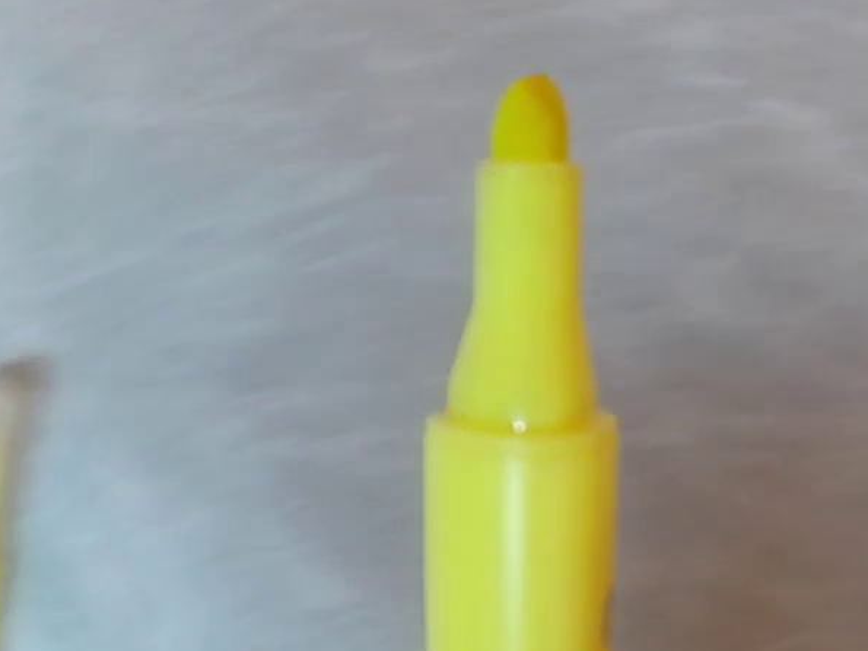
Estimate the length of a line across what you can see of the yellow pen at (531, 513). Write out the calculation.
Real span ≈ 1.4 cm
Endpoints: (426, 513), (614, 513)
Span in the image = 614 − 426 = 188 px
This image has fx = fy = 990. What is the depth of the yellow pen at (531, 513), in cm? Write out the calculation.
Depth = focal length × real span / span in the image = 990 × 1.4 / 188 = 7.4 cm
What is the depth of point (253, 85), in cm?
19.9
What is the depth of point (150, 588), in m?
0.165
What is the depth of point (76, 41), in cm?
21.0
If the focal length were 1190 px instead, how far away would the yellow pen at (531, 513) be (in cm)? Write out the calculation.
Depth = focal length × real span / span in the image = 1190 × 1.4 / 188 = 8.9 cm
